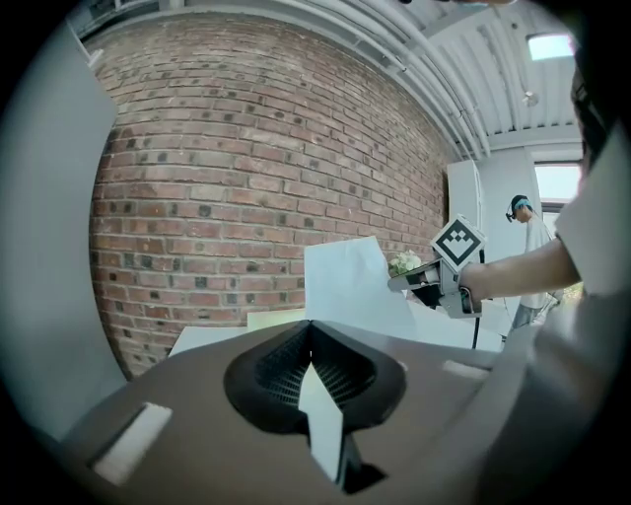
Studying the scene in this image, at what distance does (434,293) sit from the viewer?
22.7cm

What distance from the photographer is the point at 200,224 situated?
40.6cm

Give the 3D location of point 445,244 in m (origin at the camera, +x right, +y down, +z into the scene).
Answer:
(0.200, -0.010, 0.182)

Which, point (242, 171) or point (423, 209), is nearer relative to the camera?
point (242, 171)

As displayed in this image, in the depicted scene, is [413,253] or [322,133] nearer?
[322,133]

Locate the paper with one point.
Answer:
(348,280)

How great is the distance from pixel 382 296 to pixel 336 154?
0.60 meters

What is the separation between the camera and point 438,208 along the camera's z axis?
3.504 feet

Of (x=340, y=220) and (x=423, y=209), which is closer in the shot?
(x=340, y=220)

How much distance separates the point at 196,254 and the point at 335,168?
62.7 centimetres

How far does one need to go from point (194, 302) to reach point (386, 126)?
1.32m

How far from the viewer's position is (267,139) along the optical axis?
1.499 feet

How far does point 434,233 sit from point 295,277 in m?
1.23

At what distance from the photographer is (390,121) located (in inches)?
28.62

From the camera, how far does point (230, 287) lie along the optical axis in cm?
46.5

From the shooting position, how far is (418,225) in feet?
3.00

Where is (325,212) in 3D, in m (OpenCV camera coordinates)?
(0.050, -0.155, 0.590)

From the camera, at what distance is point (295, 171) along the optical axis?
0.52 metres
